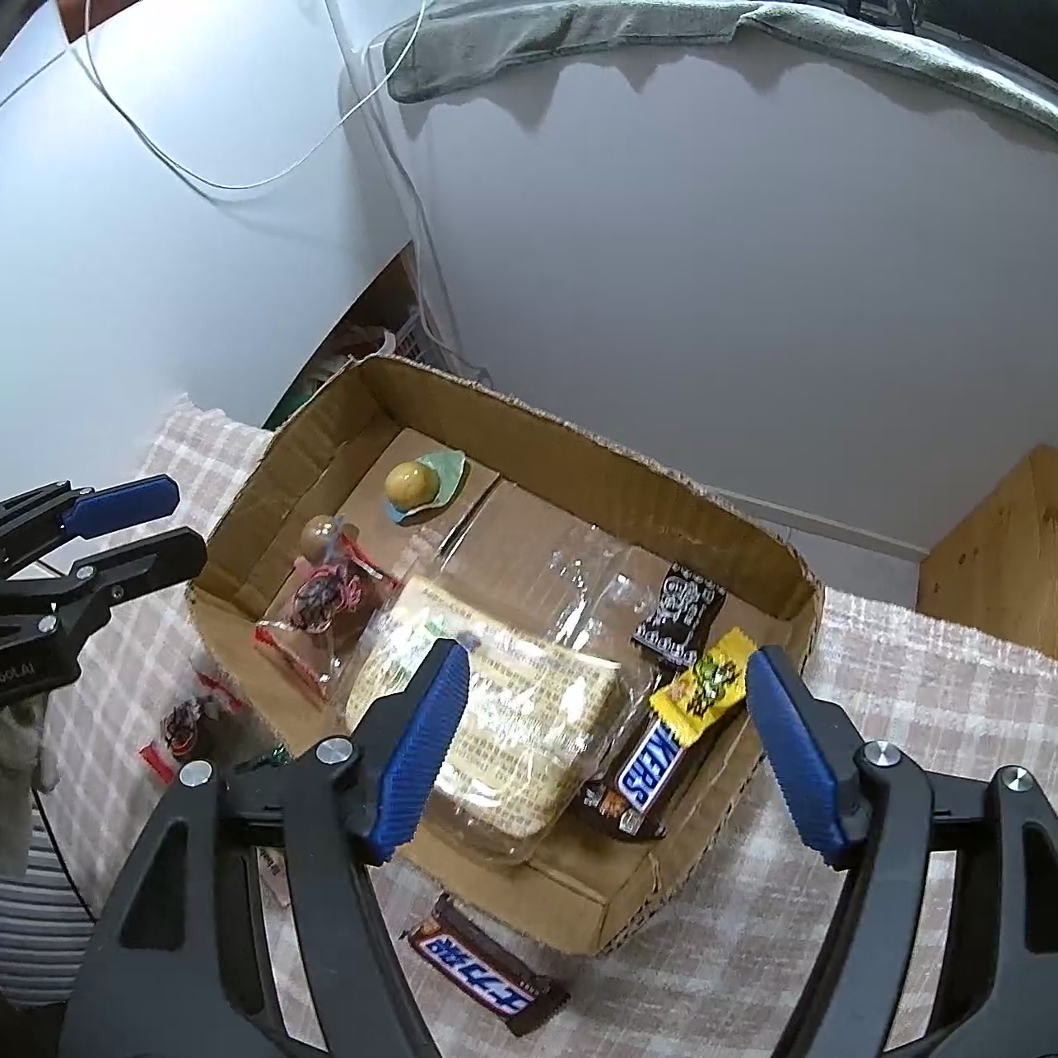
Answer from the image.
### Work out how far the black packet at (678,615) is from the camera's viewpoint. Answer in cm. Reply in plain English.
The camera is separated from the black packet at (678,615) by 20.7 cm.

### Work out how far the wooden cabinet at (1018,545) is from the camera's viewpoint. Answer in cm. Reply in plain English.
The camera is separated from the wooden cabinet at (1018,545) by 52.8 cm.

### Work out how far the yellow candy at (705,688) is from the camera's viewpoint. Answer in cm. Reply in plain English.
The camera is separated from the yellow candy at (705,688) by 18.5 cm.

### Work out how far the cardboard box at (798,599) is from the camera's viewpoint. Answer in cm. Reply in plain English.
The camera is separated from the cardboard box at (798,599) by 18.9 cm.

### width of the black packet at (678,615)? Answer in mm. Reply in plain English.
The black packet at (678,615) measures 25 mm across.

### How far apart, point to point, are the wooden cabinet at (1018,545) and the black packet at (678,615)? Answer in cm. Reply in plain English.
From the wooden cabinet at (1018,545) to the black packet at (678,615) it is 63.2 cm.

